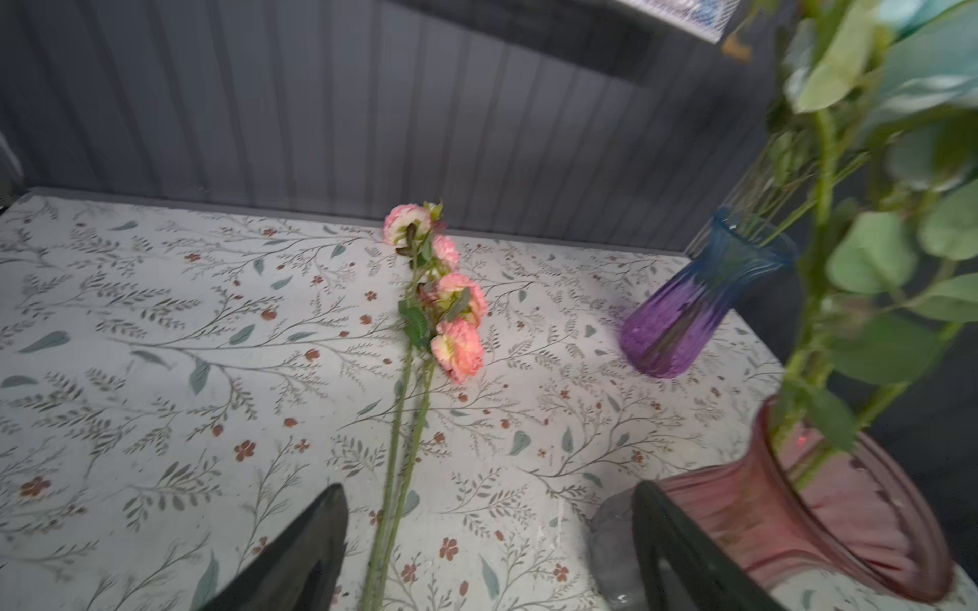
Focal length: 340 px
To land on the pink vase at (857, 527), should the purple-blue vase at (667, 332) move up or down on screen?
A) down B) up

A) down

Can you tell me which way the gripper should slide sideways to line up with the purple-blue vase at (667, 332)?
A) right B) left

A) right

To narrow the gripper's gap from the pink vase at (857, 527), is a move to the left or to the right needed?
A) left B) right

B) right

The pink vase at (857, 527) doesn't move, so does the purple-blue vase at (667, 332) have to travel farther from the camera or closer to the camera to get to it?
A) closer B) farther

A) closer

